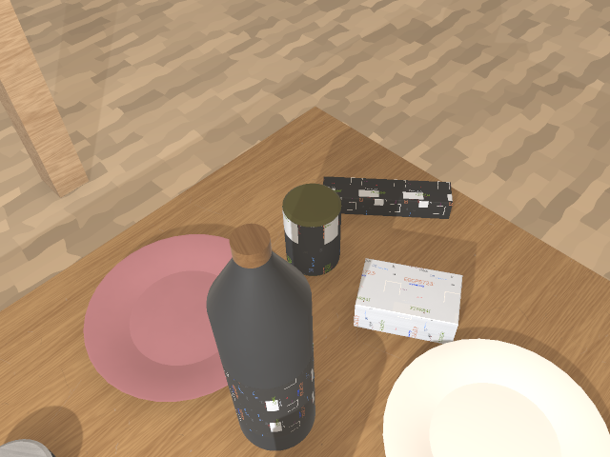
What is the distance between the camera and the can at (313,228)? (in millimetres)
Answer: 700 mm from the camera.
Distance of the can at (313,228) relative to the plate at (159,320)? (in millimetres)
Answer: Roughly 230 mm.
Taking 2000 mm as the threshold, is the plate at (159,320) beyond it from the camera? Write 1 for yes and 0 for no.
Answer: 0
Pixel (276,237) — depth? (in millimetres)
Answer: Depth: 825 mm.
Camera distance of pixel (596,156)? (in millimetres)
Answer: The camera is 1923 mm from pixel (596,156).
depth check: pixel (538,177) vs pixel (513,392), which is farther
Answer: It's pixel (538,177).
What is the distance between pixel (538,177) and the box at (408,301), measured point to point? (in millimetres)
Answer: That's roughly 1359 mm.
